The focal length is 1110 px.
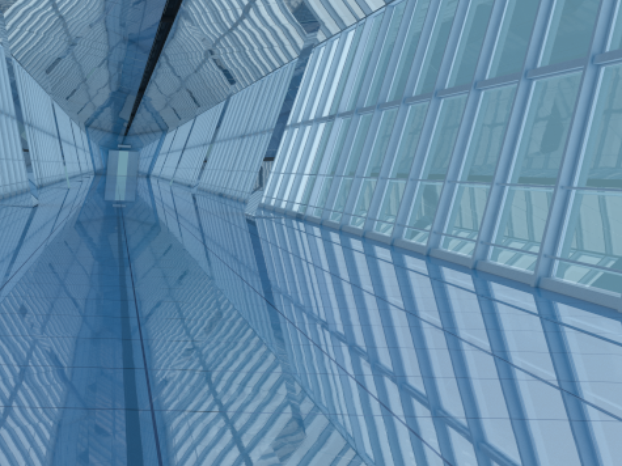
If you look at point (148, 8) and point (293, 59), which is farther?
point (293, 59)

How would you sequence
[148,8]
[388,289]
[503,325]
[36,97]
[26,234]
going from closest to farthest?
[503,325], [388,289], [26,234], [148,8], [36,97]

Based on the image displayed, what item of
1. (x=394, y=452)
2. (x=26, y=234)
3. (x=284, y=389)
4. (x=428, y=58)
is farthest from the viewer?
(x=428, y=58)

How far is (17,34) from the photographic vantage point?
102ft

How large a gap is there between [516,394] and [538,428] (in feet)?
2.45

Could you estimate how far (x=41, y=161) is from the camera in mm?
43724

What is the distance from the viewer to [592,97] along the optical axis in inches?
466

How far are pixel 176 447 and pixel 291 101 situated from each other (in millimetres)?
22324

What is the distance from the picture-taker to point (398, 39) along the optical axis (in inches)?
855

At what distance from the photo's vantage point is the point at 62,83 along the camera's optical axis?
48868 millimetres

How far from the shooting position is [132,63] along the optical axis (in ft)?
103

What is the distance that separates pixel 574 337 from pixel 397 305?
170cm

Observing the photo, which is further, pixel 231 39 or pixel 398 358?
pixel 231 39

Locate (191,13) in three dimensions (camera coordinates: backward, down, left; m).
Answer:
(-20.18, -3.76, 2.15)

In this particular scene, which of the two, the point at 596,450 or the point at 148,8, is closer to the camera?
the point at 596,450

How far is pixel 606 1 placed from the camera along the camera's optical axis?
1186 centimetres

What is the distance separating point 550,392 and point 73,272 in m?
5.73

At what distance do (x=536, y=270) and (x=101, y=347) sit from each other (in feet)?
20.5

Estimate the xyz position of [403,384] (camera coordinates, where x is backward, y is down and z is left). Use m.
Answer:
(-6.00, 0.67, -0.44)

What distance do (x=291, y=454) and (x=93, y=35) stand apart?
23.3 meters

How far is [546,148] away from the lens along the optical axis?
101 ft

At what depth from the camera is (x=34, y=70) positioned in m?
43.4

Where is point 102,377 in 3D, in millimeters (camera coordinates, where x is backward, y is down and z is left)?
(-5709, 622, 967)
